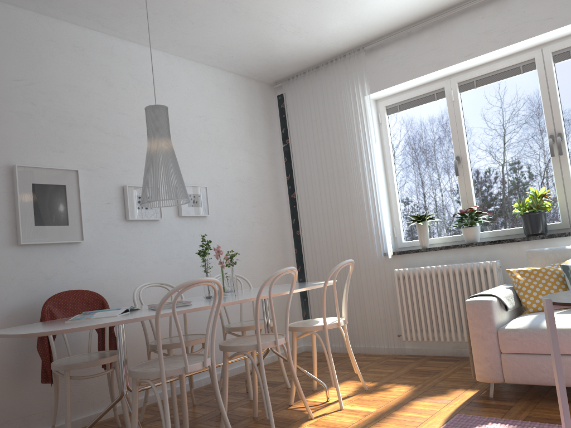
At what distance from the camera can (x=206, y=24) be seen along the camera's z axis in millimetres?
3952

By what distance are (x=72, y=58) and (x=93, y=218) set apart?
3.96 ft

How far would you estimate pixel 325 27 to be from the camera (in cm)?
423

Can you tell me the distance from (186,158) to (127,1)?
1.35 meters

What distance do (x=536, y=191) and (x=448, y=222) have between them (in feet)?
2.76

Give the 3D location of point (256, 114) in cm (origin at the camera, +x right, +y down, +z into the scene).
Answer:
(-31, -113, 518)

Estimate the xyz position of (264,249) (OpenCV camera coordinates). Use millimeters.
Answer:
(-216, 275, 4984)

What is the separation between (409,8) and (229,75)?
1.83 m

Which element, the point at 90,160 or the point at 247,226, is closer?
the point at 90,160

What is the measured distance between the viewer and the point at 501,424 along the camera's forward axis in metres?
2.51

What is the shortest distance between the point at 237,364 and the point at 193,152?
1.96m

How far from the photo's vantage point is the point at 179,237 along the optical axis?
4.20 m

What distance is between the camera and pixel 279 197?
529 cm

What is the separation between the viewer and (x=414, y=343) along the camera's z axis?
14.6 feet

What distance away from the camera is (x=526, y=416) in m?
2.60

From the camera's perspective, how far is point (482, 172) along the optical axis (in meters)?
4.30

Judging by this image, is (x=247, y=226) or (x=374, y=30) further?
(x=247, y=226)

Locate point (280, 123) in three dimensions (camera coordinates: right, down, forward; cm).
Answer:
(-6, -108, 543)

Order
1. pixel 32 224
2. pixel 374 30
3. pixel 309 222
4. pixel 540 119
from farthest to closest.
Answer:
pixel 309 222 → pixel 374 30 → pixel 540 119 → pixel 32 224

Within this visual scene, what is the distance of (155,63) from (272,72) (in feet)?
4.28

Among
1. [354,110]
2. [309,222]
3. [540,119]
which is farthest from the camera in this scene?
[309,222]

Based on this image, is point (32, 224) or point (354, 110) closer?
point (32, 224)

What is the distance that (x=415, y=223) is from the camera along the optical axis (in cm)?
469
